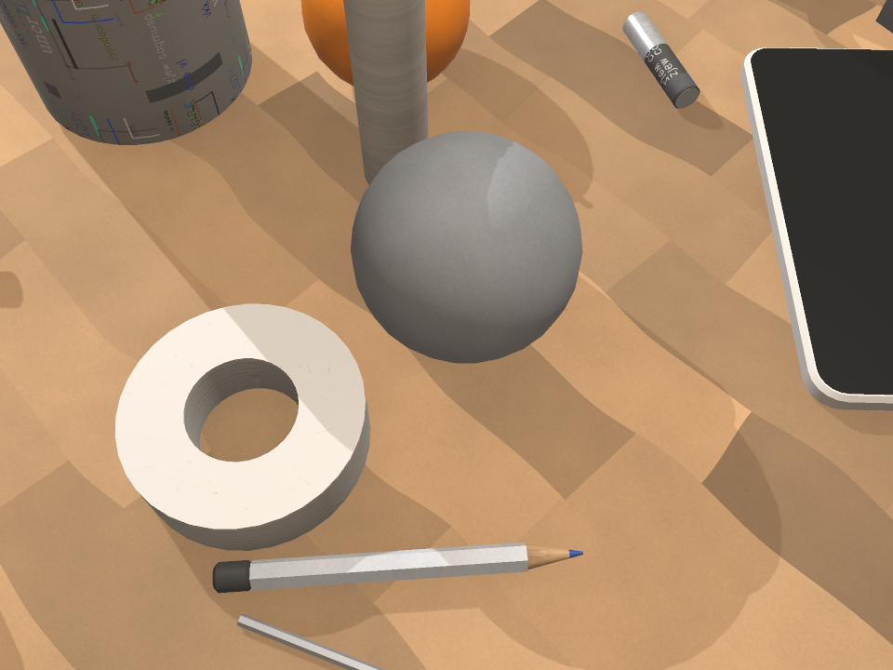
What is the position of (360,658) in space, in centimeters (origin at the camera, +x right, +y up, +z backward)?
(-2.3, -8.5, -22.9)

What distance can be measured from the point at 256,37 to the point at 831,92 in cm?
22.0

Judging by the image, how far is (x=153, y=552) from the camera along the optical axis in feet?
0.798

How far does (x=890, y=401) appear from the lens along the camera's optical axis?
10.21 inches

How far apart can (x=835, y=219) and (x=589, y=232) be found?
81mm

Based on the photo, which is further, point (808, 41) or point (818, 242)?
point (808, 41)

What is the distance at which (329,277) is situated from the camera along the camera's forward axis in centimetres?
29.0

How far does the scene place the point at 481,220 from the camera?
0.728 feet

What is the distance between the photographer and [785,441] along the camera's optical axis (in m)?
0.260

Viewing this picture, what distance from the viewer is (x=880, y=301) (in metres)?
0.276

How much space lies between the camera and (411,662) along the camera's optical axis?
0.229 meters

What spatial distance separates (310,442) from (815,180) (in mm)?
193

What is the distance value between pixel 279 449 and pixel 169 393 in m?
0.037

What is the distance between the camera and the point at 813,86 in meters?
0.323

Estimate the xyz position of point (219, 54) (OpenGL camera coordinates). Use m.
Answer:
(-0.079, 0.097, -0.303)

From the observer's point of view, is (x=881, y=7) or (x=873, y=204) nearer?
(x=873, y=204)

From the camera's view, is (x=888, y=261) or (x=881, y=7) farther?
(x=881, y=7)
